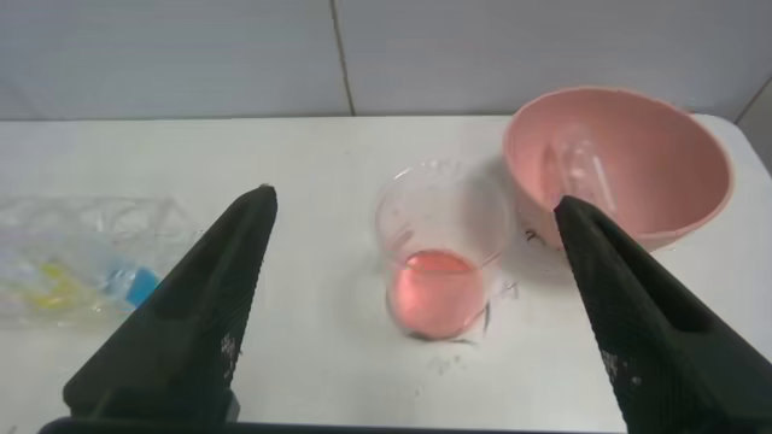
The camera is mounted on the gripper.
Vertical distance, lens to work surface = 282 millimeters.
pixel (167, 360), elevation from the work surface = 216 millimeters.
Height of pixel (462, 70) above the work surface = 54 millimeters.
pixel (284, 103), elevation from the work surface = 17 millimeters.
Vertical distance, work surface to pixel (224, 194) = 0 millimeters.
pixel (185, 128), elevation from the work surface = 0 millimeters.
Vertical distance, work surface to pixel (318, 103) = 16 millimeters.
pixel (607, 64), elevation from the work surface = 58 millimeters.
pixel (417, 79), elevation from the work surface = 45 millimeters.
